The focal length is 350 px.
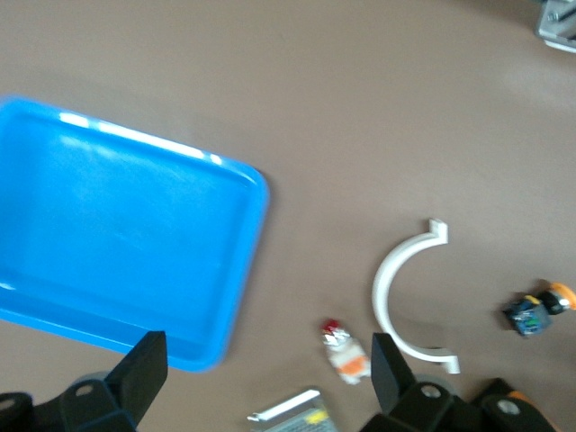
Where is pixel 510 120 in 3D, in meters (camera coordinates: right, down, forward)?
(0.271, -0.123, 0.426)

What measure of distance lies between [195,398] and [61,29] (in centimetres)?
48.7

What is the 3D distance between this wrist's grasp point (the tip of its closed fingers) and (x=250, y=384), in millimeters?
337

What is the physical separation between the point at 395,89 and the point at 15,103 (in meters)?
0.440

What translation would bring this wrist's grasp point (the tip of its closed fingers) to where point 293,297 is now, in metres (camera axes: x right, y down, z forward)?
(0.014, 0.037, 0.284)

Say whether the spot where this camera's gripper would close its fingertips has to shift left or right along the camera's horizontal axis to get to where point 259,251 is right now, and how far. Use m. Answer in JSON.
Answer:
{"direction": "left", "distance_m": 0.029}

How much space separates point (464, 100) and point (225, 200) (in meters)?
0.318

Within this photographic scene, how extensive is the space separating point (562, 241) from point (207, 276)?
456mm

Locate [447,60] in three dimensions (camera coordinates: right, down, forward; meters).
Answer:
(0.190, -0.192, 0.418)

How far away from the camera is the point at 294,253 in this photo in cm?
44.2

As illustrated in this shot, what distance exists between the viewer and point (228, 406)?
1.516ft

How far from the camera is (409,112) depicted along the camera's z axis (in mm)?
425

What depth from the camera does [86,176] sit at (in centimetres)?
42.7

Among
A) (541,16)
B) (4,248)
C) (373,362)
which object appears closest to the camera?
(373,362)

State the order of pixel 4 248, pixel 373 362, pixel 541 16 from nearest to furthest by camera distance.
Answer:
pixel 373 362, pixel 541 16, pixel 4 248

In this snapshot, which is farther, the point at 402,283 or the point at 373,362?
the point at 402,283

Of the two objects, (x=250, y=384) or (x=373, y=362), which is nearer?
(x=373, y=362)

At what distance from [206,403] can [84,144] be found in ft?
1.203

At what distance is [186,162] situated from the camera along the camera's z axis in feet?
1.378

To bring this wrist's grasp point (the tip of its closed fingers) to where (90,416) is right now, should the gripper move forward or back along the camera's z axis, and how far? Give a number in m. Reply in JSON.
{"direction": "back", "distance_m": 0.074}

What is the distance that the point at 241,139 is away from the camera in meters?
0.425

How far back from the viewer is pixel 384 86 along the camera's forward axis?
0.422 metres

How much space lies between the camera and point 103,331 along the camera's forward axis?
1.408 feet

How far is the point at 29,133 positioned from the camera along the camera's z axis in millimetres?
419

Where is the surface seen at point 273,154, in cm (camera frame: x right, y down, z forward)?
(-2.2, -8.0, 42.8)

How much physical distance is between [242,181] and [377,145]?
0.171 metres

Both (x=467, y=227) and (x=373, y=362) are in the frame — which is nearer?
(x=373, y=362)
